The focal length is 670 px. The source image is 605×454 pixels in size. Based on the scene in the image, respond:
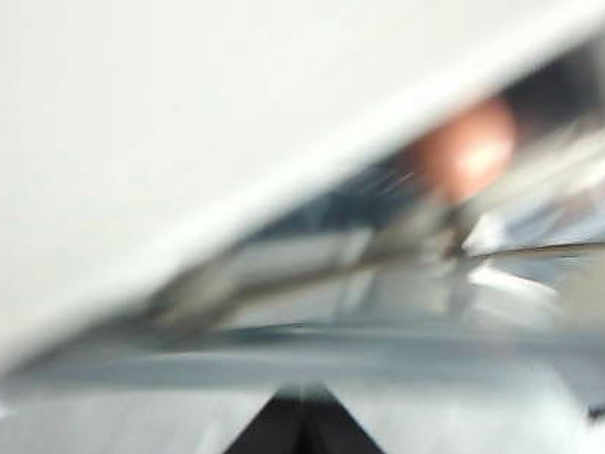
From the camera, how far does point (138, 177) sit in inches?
5.80

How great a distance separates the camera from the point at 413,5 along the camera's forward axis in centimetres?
15.3

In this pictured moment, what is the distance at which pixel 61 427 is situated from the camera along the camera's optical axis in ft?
0.733

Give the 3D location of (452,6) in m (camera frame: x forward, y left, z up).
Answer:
(0.152, -0.034, 0.049)

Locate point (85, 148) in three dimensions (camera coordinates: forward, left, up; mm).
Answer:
(149, 48, 17)

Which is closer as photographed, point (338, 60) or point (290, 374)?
point (338, 60)

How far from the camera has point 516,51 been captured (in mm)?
149

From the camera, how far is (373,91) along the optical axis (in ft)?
0.496

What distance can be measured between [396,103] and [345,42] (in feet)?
0.061

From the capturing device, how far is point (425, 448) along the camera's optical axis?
497 mm

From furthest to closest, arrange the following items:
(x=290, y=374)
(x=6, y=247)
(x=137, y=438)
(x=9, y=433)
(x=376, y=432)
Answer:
(x=376, y=432) → (x=290, y=374) → (x=137, y=438) → (x=9, y=433) → (x=6, y=247)

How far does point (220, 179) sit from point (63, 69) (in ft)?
0.151

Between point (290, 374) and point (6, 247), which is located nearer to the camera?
point (6, 247)

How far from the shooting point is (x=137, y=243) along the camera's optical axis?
14.3 cm

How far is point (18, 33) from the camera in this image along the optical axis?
16.0 centimetres

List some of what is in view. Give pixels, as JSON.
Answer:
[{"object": "egg", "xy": [464, 149]}]
